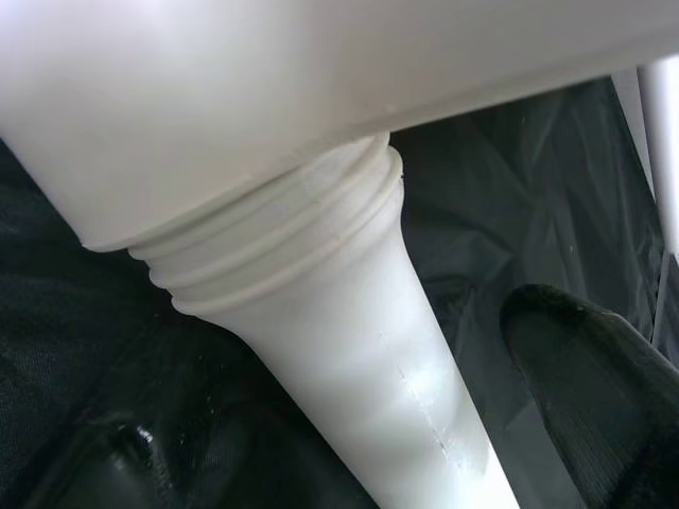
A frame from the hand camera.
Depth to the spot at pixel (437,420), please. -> 8.3 centimeters.
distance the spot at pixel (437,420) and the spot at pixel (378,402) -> About 1.4 centimeters.
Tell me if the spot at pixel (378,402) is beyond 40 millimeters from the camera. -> yes
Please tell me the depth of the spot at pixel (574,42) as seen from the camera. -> It's 8.9 centimeters away.
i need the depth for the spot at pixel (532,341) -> Depth: 8.3 centimeters.
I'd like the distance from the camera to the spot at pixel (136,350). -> 6.7 centimeters, roughly.
